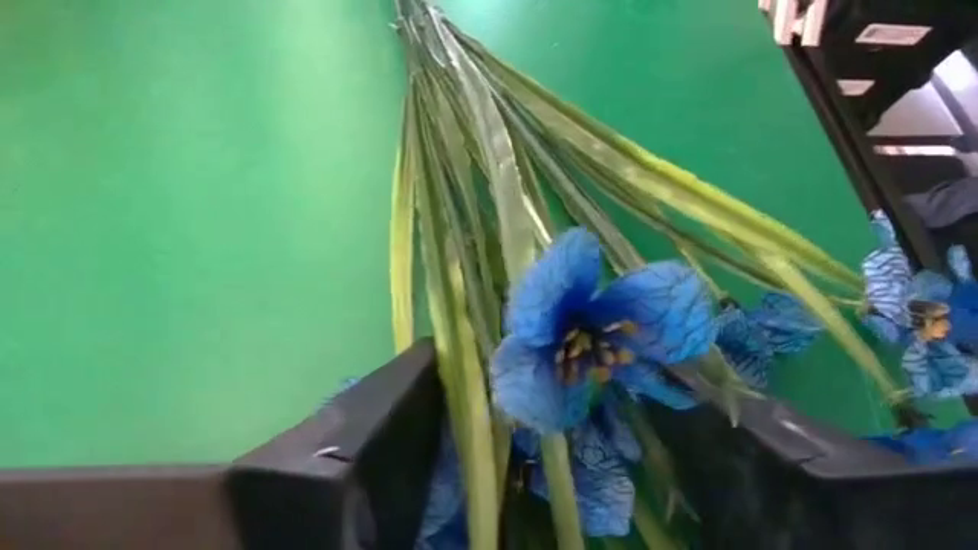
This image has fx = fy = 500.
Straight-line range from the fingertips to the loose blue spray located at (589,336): 3.0 centimeters.
